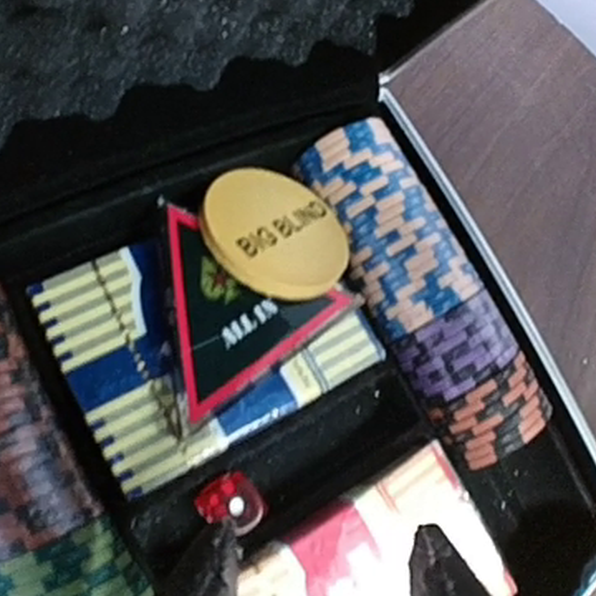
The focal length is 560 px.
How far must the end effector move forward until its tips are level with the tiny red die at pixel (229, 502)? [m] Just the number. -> 0.041
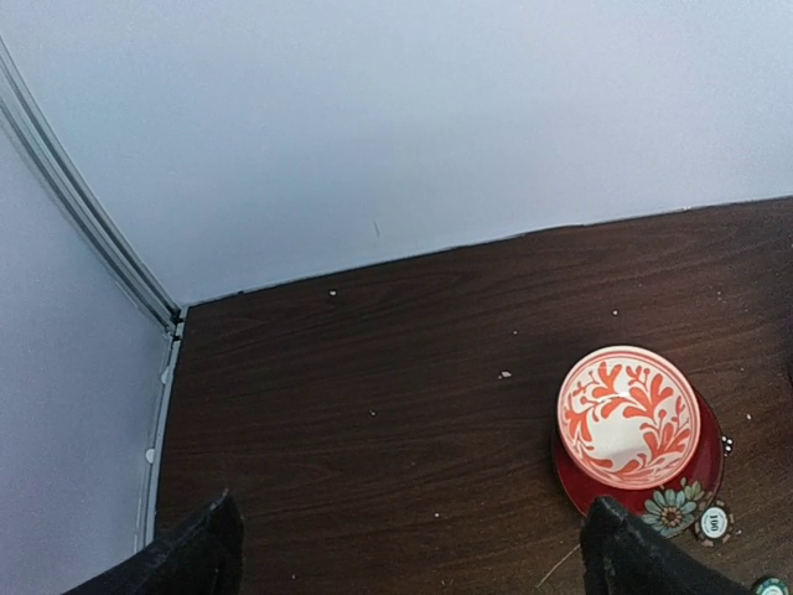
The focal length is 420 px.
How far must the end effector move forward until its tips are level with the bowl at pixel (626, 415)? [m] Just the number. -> 0.183
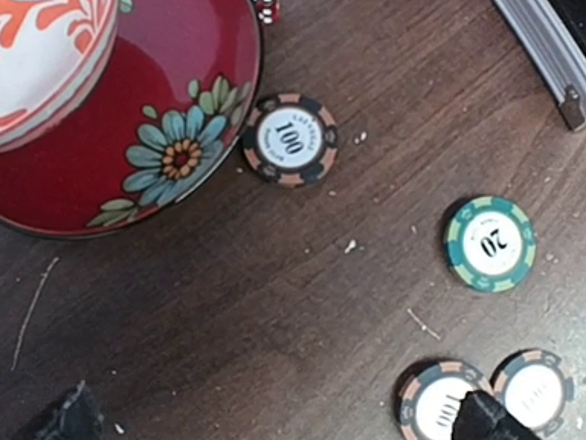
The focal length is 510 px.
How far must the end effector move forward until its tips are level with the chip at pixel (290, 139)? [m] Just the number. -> 0.135
